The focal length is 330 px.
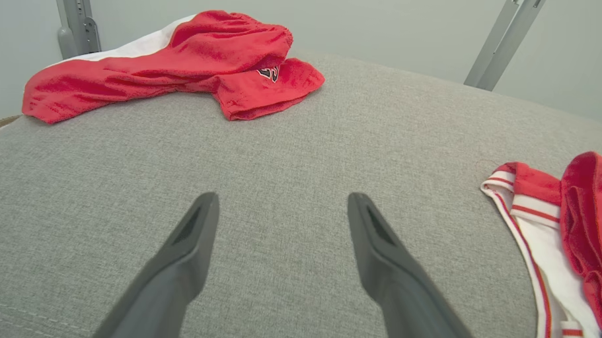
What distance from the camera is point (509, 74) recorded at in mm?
804

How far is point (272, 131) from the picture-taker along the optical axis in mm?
290

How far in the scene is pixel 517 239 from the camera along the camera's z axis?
24.4 centimetres

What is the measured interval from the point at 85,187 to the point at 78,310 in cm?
8.5

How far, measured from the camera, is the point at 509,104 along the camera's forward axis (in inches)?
18.27

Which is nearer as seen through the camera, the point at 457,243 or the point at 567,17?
the point at 457,243

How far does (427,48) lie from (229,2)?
475mm

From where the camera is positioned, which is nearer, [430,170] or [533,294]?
[533,294]

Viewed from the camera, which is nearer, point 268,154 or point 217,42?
point 268,154

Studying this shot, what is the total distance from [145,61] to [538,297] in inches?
15.43

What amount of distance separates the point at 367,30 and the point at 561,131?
48.2 cm

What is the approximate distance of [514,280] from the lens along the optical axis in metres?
0.221

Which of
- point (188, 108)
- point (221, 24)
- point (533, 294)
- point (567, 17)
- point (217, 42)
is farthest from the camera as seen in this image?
point (567, 17)

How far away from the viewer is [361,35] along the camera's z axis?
2.573 feet

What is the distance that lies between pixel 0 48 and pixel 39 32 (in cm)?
11.0

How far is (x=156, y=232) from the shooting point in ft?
0.642

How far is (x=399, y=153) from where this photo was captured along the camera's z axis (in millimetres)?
300

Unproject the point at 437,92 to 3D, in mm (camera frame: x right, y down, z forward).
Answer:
(176, -100, 441)

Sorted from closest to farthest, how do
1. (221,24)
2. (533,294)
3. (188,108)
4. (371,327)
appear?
1. (371,327)
2. (533,294)
3. (188,108)
4. (221,24)

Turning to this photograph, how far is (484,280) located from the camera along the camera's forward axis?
0.217 m

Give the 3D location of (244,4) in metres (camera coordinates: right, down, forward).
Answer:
(-0.133, -0.387, 0.765)

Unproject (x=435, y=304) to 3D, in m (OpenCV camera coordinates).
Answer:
(0.028, 0.028, 0.067)

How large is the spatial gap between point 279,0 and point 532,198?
2.248ft
